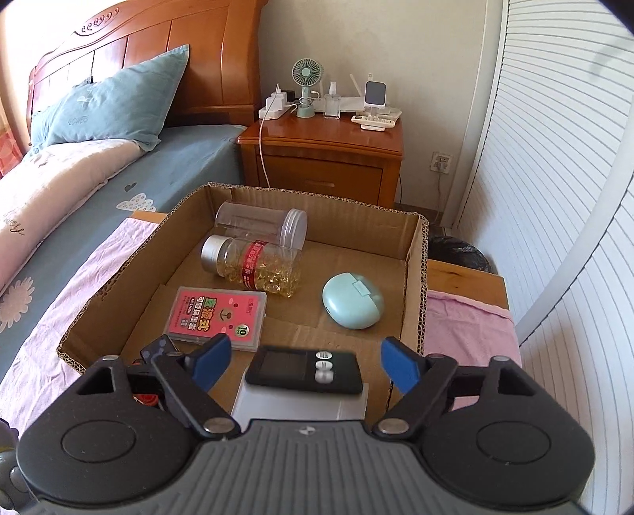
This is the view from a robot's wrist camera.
Now find how far the wooden nightstand located at <325, 158> is from the mint green case located at <353, 301>. (Unit: centimetres) Digits only.
63

Determine the physical width of the mint green case located at <353, 301>. (Unit: centimetres) Digits only.
6

How far would I have to move to get from the capsule bottle located at <254, 261> to the pink card case located at <216, 317> in a straight line? (Unit: centimetres) Digits only.
6

Which is further off, the capsule bottle or the wooden nightstand?
wooden nightstand

Who's closer to the camera, the bed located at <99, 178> or the mint green case located at <353, 301>?
mint green case

